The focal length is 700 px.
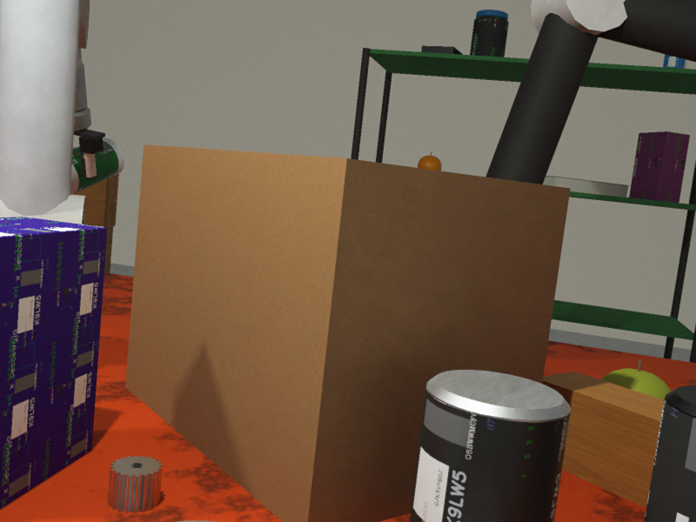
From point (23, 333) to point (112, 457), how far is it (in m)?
0.131

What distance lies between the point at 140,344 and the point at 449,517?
0.360 metres

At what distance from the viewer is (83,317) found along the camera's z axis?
1.524 feet

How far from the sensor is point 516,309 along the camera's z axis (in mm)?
488

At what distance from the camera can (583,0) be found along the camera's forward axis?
851 mm

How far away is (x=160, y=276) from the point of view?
0.583 meters

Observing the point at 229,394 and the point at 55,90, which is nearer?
the point at 229,394

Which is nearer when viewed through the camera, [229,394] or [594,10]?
[229,394]

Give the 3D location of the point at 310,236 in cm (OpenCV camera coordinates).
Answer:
(-2.2, -1.4, 40.8)

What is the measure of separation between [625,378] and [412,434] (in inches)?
11.02

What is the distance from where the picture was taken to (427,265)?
1.412ft

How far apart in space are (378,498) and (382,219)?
0.174m

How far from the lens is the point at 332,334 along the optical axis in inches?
15.54

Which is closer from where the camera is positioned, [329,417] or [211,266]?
[329,417]

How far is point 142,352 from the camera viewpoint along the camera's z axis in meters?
0.612

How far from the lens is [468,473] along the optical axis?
0.338 m

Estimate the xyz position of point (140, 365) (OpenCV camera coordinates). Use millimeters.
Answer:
(-181, 91, 614)
